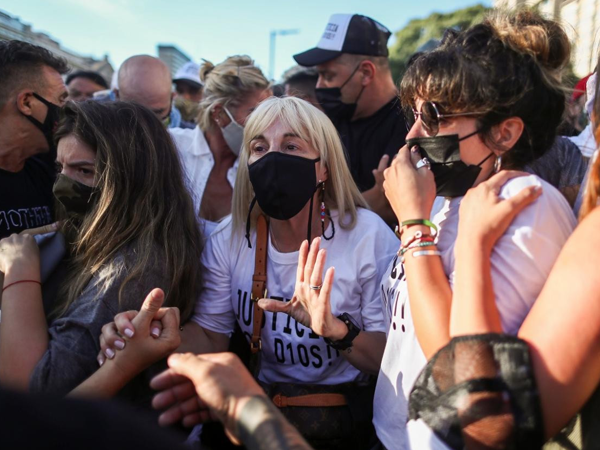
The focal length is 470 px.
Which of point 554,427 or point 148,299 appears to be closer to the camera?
point 554,427

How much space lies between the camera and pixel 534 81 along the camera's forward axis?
5.10 feet

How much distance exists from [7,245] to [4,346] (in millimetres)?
489

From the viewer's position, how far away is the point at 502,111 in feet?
5.11

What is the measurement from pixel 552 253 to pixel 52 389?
1715 millimetres

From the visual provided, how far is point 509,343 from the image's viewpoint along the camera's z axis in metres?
1.10

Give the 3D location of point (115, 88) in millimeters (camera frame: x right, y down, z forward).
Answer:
(-2121, -1569, 5324)

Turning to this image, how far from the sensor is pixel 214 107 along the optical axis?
13.0 feet

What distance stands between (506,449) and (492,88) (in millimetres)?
1080

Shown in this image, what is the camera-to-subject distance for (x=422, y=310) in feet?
4.48

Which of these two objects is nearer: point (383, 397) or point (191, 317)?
point (383, 397)

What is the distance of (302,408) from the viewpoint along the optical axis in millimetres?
2010

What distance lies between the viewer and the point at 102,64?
1489 cm

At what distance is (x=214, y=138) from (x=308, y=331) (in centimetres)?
241

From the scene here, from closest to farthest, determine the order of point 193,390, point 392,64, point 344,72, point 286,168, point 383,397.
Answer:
point 193,390, point 383,397, point 286,168, point 344,72, point 392,64

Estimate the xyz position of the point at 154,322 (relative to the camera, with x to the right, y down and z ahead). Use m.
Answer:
(-0.54, 0.36, 1.73)

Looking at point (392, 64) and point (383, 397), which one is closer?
point (383, 397)

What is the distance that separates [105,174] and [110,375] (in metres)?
0.91

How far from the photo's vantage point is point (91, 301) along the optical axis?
187cm

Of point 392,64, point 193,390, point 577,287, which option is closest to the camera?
point 577,287

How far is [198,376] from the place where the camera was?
1.23 meters

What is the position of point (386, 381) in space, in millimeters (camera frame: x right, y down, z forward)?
(323, 583, 1741)

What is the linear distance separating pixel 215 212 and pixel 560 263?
9.46 feet
